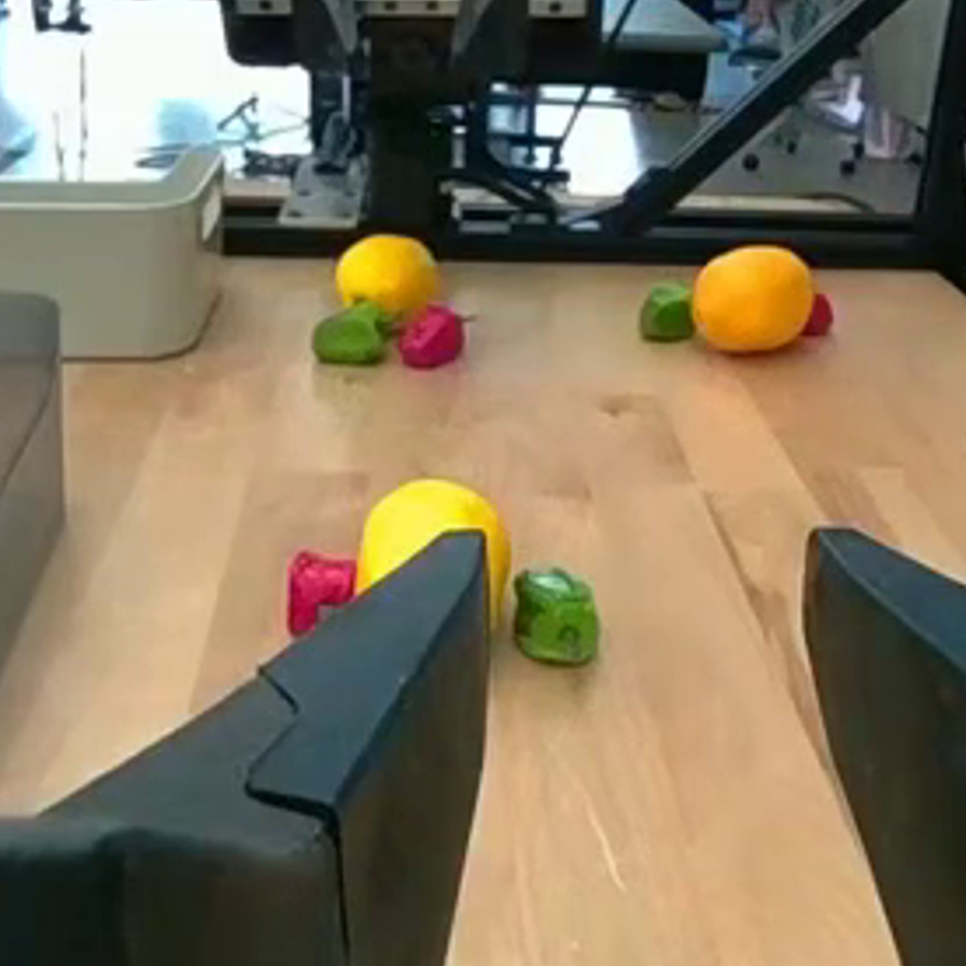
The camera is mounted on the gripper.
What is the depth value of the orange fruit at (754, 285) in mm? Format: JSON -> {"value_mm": 600}
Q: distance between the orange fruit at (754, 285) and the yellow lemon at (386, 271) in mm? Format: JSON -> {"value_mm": 194}
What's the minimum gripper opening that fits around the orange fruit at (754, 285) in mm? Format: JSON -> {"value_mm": 61}
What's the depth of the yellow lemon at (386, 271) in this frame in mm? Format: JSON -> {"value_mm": 602}
